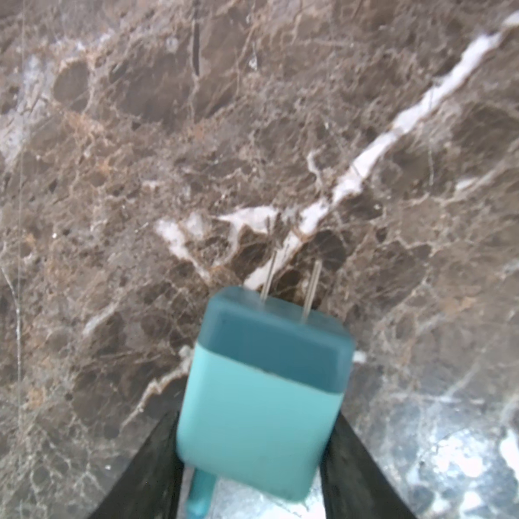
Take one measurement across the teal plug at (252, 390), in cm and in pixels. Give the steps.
Physical size ≈ 4.1 cm
Opposite edges: (189, 375), (337, 412)
Apparent size = sqrt((337 - 189)^2 + (412 - 375)^2) = 153 px
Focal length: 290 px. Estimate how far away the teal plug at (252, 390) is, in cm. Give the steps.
Depth = focal length * physical size / apparent size = 290 * 4.1 / 153 = 7.8 cm
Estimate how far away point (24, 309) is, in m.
0.11
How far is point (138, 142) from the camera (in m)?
0.11
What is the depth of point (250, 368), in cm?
7.7
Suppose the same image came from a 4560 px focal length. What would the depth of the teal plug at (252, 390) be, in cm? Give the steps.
Depth = focal length * physical size / apparent size = 4560 * 4.1 / 153 = 122.2 cm
